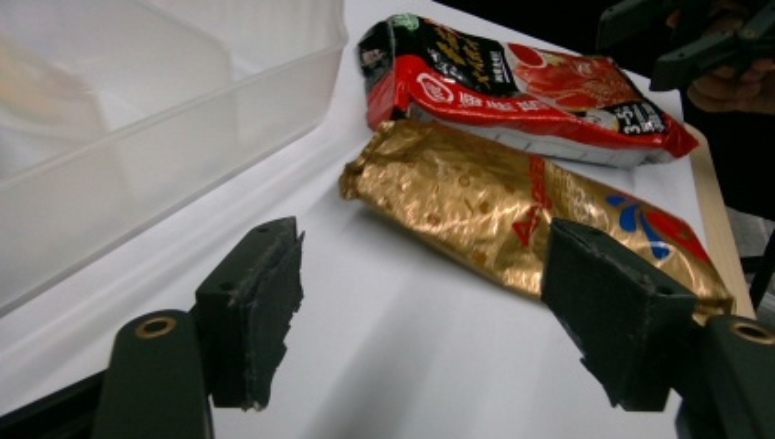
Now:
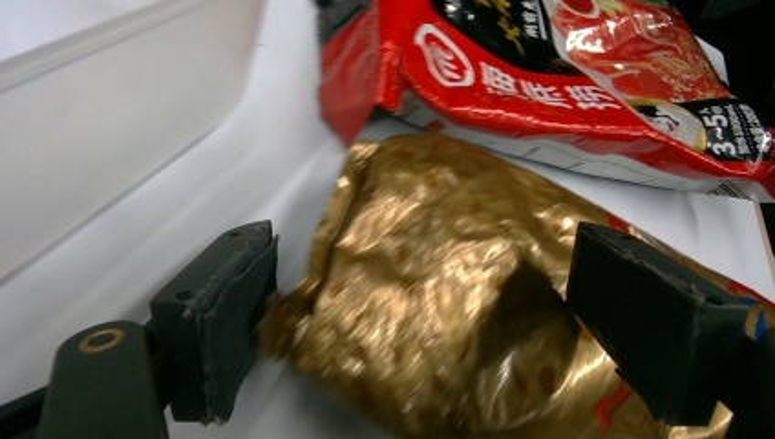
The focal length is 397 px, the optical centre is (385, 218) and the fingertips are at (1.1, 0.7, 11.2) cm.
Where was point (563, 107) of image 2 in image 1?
[512, 110]
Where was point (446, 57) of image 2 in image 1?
[436, 89]
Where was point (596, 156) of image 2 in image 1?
[539, 137]
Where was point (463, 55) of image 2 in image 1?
[447, 88]
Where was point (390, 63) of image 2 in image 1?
[400, 88]
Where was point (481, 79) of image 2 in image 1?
[459, 99]
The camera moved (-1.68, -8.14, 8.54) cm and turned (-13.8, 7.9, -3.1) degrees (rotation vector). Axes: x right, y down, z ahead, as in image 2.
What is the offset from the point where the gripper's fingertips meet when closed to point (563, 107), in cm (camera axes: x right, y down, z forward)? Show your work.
In image 1: (512, 110)
Lens distortion: small
Corrected for the turn = (512, 110) rotated by (13.8, -7.9, 3.1) degrees = (472, 10)
Parallax in y = 10 - 107 = -97 px
Pixels from centre = 10 - 218 = -208 px
Depth = (focal length * move down - pixels from centre * move ahead) / parallax = (397 * (-8.14) - (-208) * 8.54) / (-97) = (-3231.58 - (-1776.32)) / (-97) = -1455.26 / (-97) = 15.0 cm
Right of the camera = (x - centre x) * depth / focal length = (563 - 385) * 15.0 / 397 = 6.7 cm
Down from the camera = (y - centre y) * depth / focal length = (107 - 218) * 15.0 / 397 = -4.2 cm
Offset = (right, down, depth) - fingertips = (6.7, -4.2, 15.0) - (1.1, 0.7, 11.2) = (5.6, -4.9, 3.8) cm
Between the fingers? no
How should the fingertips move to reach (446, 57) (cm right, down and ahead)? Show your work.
In image 1: (436, 89)
Lens distortion: small
Corrected for the turn = (436, 89) rotated by (13.8, -7.9, 3.1) degrees = (394, -24)
Parallax in y = -24 - 57 = -81 px
Pixels from centre = -24 - 218 = -242 px
Depth = (focal length * move down - pixels from centre * move ahead) / parallax = (397 * (-8.14) - (-242) * 8.54) / (-81) = (-3231.58 - (-2066.68)) / (-81) = -1164.9 / (-81) = 14.4 cm
Right of the camera = (x - centre x) * depth / focal length = (446 - 385) * 14.4 / 397 = 2.2 cm
Down from the camera = (y - centre y) * depth / focal length = (57 - 218) * 14.4 / 397 = -5.8 cm
Offset = (right, down, depth) - fingertips = (2.2, -5.8, 14.4) - (1.1, 0.7, 11.2) = (1.1, -6.5, 3.2) cm
Between the fingers? no
